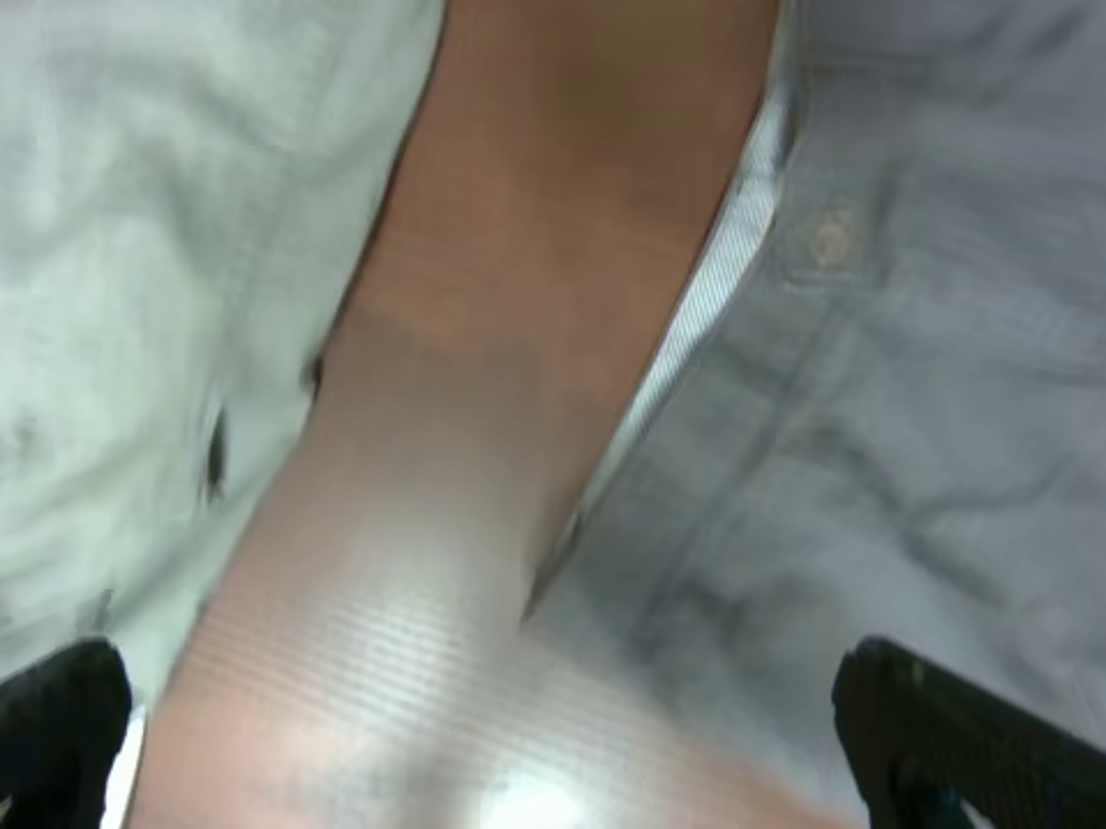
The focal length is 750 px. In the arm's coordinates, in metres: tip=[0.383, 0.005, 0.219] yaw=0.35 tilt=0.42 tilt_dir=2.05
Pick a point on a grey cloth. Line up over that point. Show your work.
Grey cloth: pixel (920, 472)
Where the gripper would land: (513, 470)
Offset right in the image ~ 0.171 m
Offset up in the image ~ 0.001 m
Image right, in the arm's axes = (cos(yaw), sin(yaw)) = (cos(0.35), sin(0.35)) = (0.939, 0.343)
Image up, in the arm's axes = (-sin(yaw), cos(yaw)) = (-0.343, 0.939)
Move = offset right * image right + offset up * image up = 0.171 * (0.939, 0.343) + 0.001 * (-0.343, 0.939) = (0.160, 0.060) m
Goal = tip + move = (0.383, 0.005) + (0.160, 0.060) = (0.543, 0.065) m
Length of the move = sqrt(0.160**2 + 0.060**2) = 0.171 m
Lined up already (within 0.02 m)? 0.171 >= 0.02, so no
